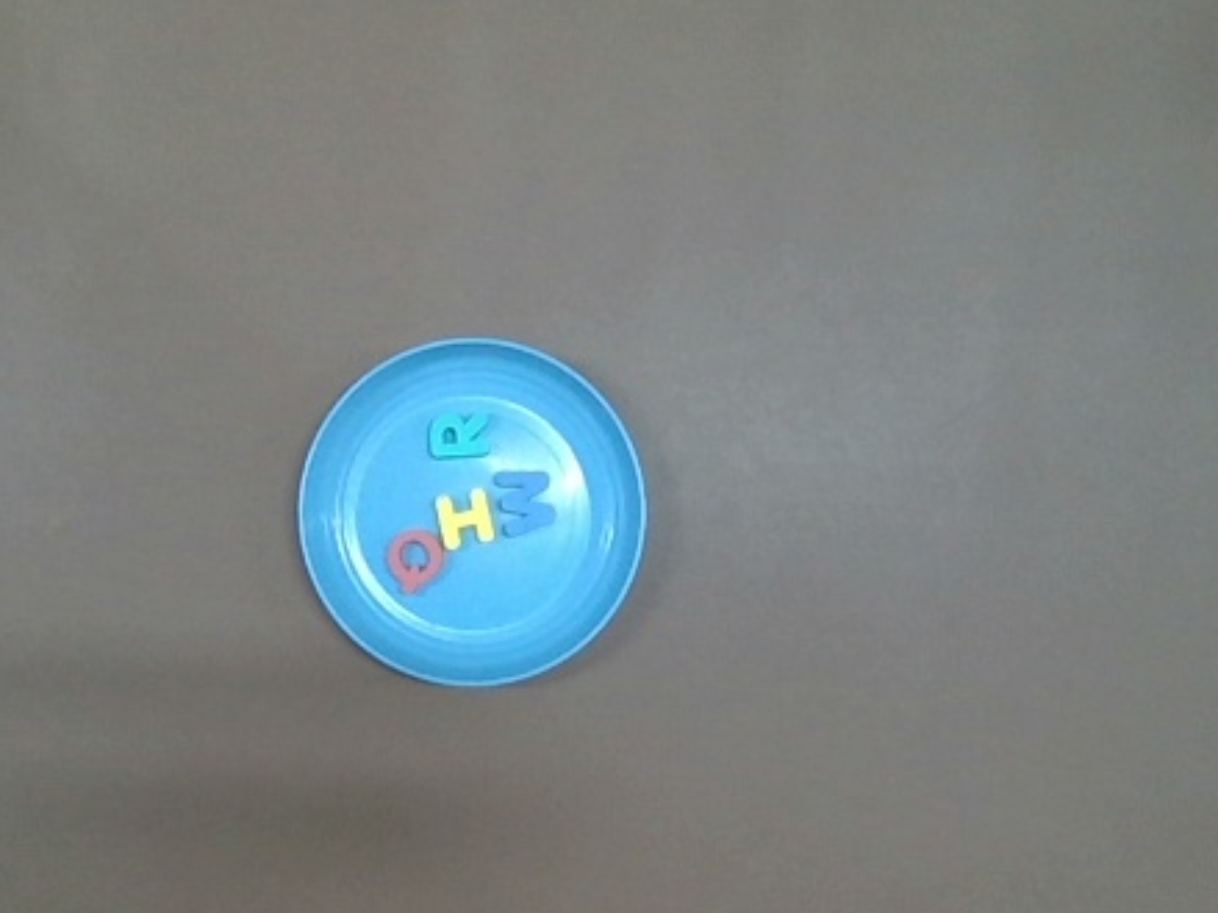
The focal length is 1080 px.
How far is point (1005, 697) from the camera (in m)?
0.63
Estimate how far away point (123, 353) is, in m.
0.64
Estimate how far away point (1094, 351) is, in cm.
61.0
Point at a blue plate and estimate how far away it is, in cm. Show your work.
Location: (473, 512)
Edges: (473, 339), (473, 684)
Size in pixels = 684 - 339 = 345 px
Real size ~ 19.8 cm
Distance = focal length * real size / size in pixels = 1080 * 19.8 / 345 = 62.0 cm
